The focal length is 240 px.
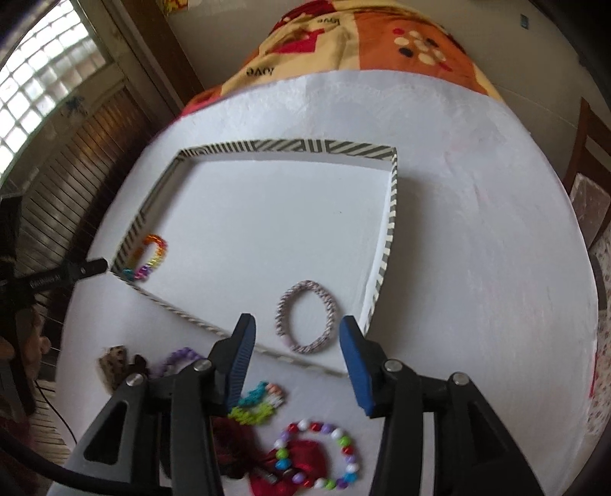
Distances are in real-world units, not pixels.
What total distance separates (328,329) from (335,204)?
13.2 cm

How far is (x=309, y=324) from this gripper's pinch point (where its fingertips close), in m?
0.069

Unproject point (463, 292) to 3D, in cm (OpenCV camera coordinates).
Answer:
(15.4, 2.9, 17.2)

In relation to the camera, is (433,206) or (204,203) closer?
(433,206)

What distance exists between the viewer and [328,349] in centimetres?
18.2

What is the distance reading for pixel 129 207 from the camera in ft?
1.201

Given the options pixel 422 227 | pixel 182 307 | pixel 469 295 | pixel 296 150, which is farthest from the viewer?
pixel 296 150

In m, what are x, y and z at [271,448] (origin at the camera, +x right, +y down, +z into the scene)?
(-0.020, 0.161, 0.152)

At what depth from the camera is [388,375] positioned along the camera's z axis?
7.0 cm

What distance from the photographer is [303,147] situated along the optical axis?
26.0 centimetres

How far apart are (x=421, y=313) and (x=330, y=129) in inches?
9.79

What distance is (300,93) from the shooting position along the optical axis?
289 millimetres

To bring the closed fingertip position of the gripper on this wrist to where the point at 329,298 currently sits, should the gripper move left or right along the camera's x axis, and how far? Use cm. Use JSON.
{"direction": "right", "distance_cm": 2.8}

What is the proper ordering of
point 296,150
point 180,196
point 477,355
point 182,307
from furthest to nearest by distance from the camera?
1. point 180,196
2. point 296,150
3. point 182,307
4. point 477,355

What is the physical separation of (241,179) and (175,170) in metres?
0.133

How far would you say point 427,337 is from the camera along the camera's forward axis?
0.544 ft

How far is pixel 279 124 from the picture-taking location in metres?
0.296

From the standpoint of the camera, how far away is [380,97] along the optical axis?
0.831ft

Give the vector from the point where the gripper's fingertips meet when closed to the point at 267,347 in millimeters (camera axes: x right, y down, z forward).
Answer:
(-25, 40, 66)

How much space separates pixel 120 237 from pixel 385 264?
42.1 centimetres

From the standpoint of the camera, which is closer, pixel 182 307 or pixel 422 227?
pixel 422 227

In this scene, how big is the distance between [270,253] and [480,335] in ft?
0.726

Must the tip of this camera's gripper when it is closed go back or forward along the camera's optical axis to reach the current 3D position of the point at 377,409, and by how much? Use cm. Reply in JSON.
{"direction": "back", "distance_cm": 6.7}

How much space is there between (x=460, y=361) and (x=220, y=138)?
0.428 m

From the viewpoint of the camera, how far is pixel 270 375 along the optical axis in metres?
0.184

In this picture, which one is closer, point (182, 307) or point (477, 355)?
point (477, 355)

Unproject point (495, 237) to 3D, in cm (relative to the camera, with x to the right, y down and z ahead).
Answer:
(21.5, -2.5, 18.1)
